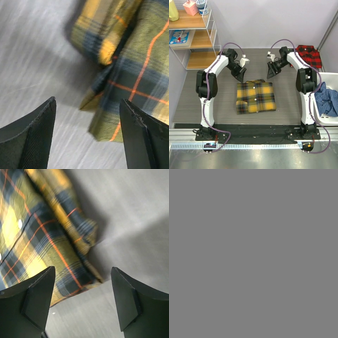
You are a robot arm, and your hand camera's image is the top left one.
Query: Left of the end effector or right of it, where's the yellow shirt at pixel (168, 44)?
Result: right
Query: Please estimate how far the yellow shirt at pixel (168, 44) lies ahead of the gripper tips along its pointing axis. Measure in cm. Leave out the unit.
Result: 4.8
